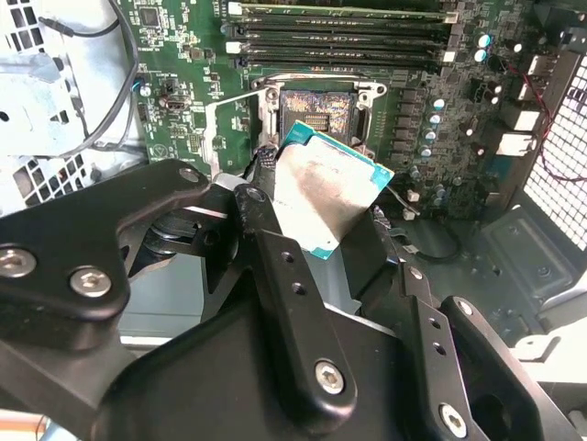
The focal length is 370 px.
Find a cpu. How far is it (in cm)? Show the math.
Pixel: (330, 197)
Endpoints: (275, 168), (357, 215)
Apparent size = sqrt((357 - 275)**2 + (215 - 168)**2) = 95 px
Real size ~ 3.8 cm
Depth = focal length * real size / apparent size = 370 * 3.8 / 95 = 14.8 cm
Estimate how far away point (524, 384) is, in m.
0.09
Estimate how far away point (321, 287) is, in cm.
27.5
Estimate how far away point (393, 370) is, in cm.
7.8
